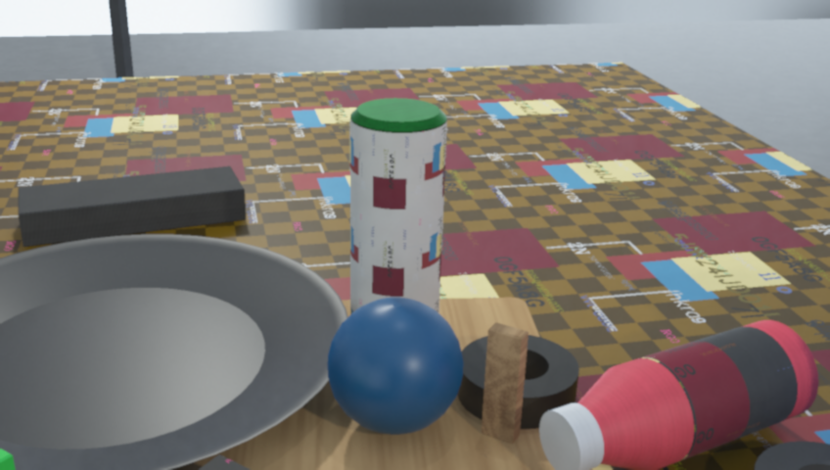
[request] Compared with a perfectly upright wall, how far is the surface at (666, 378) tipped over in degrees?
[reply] 72 degrees
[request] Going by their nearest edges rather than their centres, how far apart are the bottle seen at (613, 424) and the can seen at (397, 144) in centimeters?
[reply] 12 cm
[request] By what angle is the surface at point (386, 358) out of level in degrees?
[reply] 51 degrees
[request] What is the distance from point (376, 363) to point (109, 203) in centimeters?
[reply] 32 cm
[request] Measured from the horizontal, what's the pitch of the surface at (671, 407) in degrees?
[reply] 49 degrees
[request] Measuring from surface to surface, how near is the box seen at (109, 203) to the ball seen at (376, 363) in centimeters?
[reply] 25 cm
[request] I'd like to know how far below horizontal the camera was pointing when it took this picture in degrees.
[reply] 24 degrees
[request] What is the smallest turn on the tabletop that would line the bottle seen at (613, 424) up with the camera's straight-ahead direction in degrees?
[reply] 60 degrees
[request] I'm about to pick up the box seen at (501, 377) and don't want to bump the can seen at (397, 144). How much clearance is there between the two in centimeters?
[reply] 9 cm
